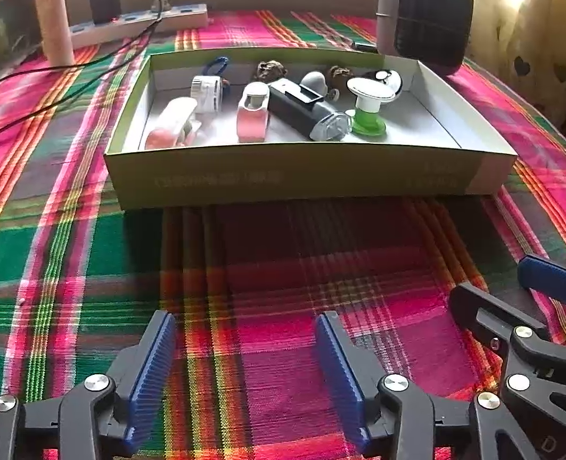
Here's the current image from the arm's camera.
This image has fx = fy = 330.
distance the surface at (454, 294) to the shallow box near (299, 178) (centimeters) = 9.2
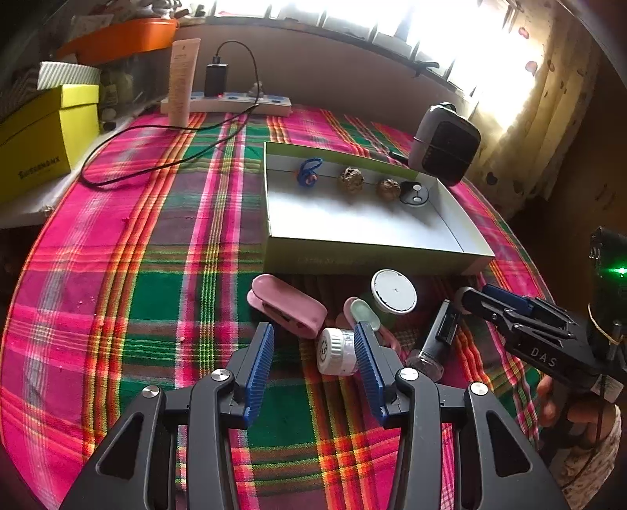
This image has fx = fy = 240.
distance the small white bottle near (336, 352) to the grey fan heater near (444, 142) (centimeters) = 36.9
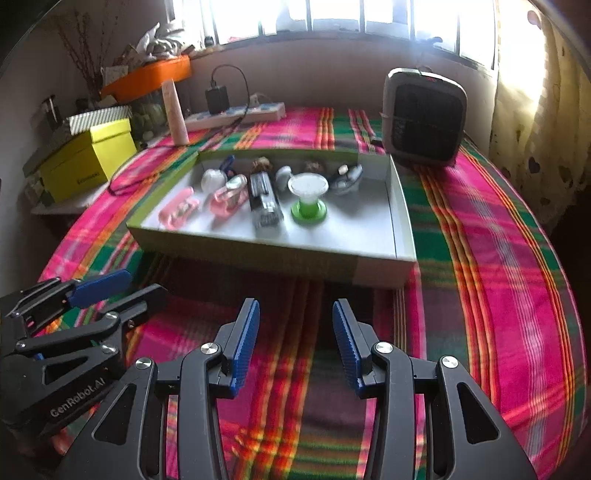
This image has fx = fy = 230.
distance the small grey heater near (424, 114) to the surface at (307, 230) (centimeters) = 21.9
